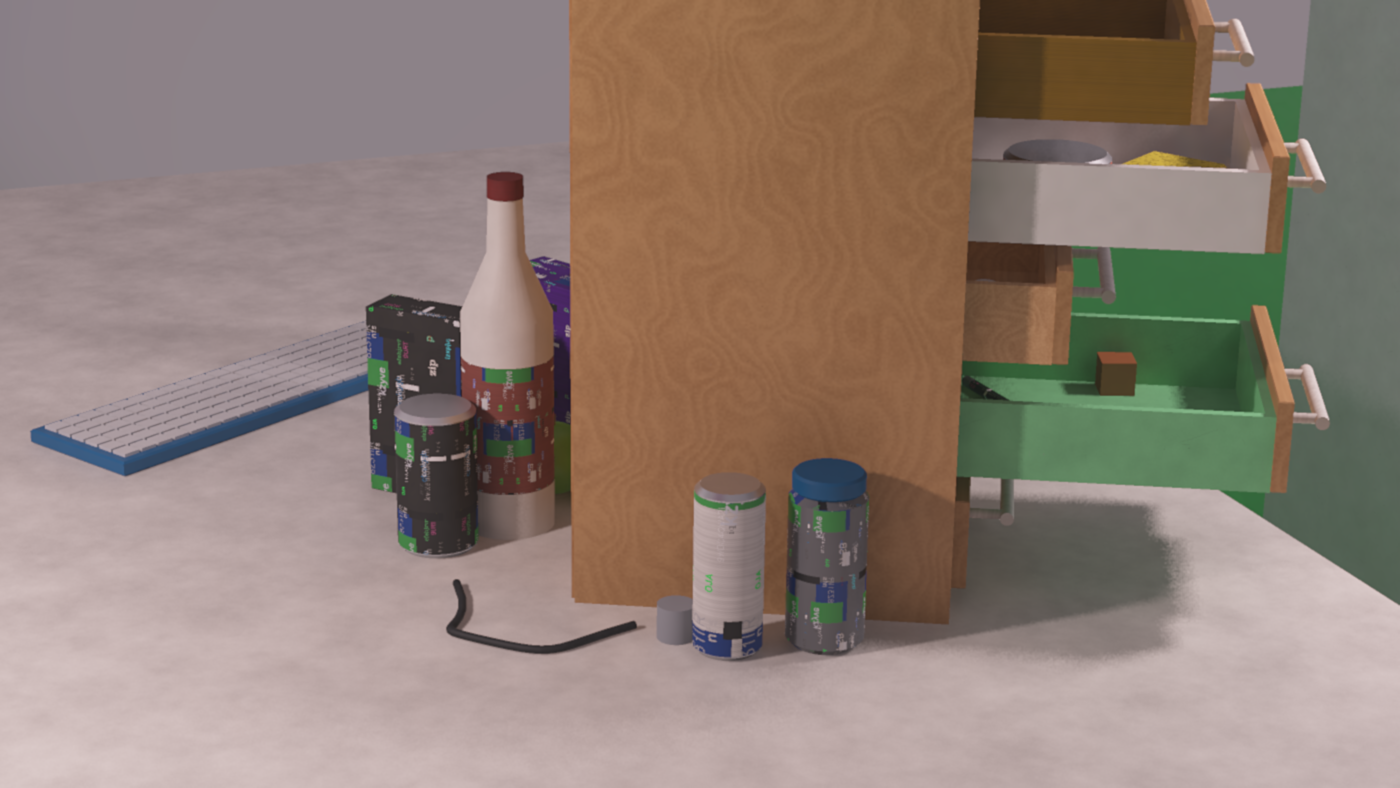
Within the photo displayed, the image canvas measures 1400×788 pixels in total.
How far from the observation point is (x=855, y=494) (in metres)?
1.923

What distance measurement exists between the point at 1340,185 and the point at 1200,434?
2255 mm

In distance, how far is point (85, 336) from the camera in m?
2.647

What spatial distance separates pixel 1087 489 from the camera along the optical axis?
2.287 metres

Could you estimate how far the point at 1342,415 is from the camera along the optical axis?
13.697ft

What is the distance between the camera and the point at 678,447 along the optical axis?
1994mm

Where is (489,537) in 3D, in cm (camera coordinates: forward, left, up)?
(216.7, 17.5, -11.9)

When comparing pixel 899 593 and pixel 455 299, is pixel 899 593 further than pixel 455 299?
No

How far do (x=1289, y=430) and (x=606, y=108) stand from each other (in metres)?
0.566

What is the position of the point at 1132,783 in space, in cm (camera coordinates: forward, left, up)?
(177.8, -29.5, -26.6)

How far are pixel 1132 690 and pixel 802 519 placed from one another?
0.272 meters

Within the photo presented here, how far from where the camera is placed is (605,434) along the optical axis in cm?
199.7

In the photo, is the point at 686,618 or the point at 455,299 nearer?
the point at 686,618

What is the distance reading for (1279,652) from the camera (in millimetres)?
1978

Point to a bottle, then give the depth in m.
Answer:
(510, 374), 2.115 m

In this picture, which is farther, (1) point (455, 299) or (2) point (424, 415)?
(1) point (455, 299)

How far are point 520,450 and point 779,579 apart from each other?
0.259 m

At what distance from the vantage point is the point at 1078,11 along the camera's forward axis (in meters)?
2.104
